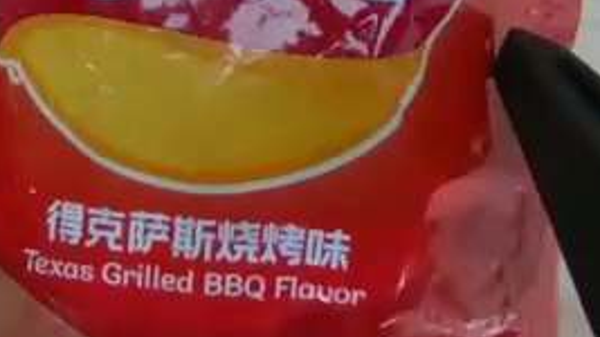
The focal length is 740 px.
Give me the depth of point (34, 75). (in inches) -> 4.1in
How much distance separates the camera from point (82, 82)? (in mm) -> 106mm
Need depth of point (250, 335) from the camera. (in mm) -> 117mm
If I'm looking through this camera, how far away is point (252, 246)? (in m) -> 0.116m
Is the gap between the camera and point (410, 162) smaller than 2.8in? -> no
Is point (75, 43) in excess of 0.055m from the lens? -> yes
